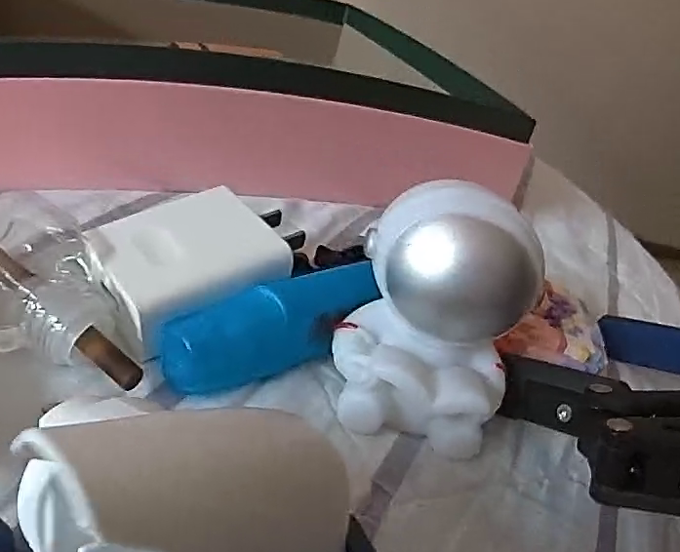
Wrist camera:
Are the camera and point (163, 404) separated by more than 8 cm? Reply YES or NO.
YES
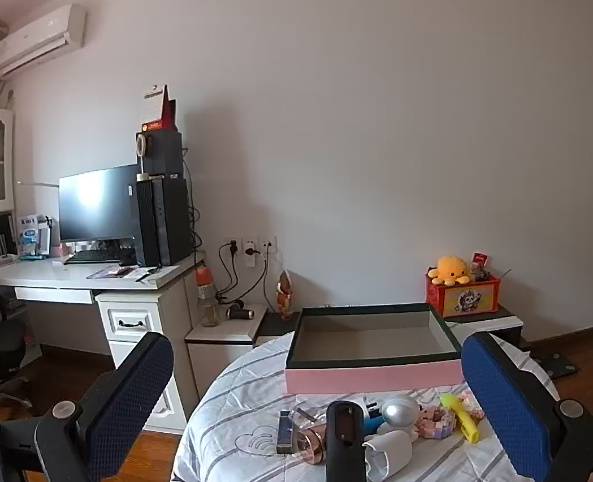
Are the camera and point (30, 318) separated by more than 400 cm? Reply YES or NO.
NO
